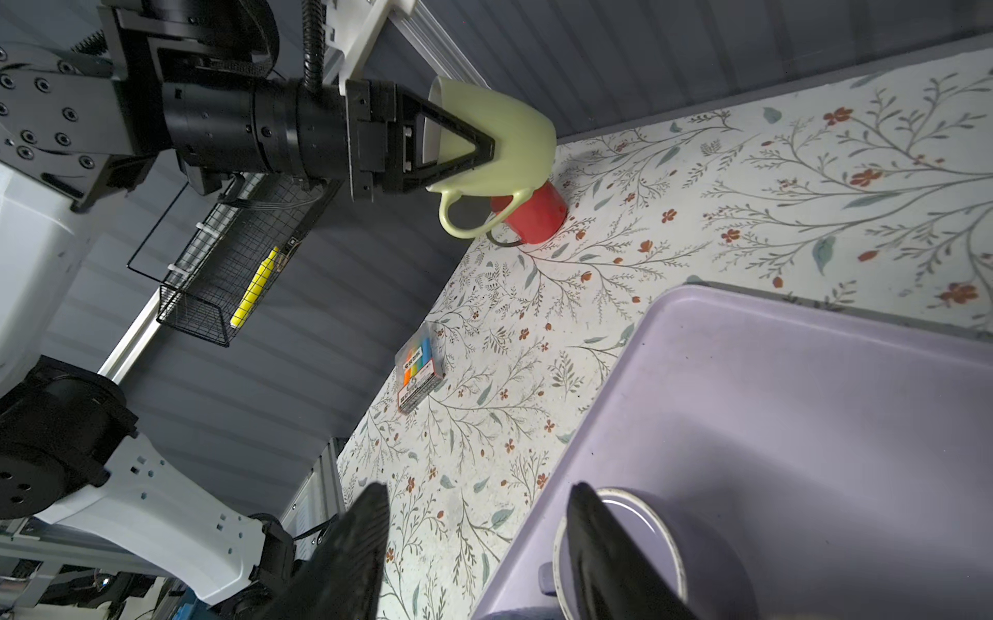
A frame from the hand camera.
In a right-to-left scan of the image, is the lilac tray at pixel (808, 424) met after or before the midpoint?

Before.

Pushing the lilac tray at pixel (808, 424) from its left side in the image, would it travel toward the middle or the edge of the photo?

The edge.

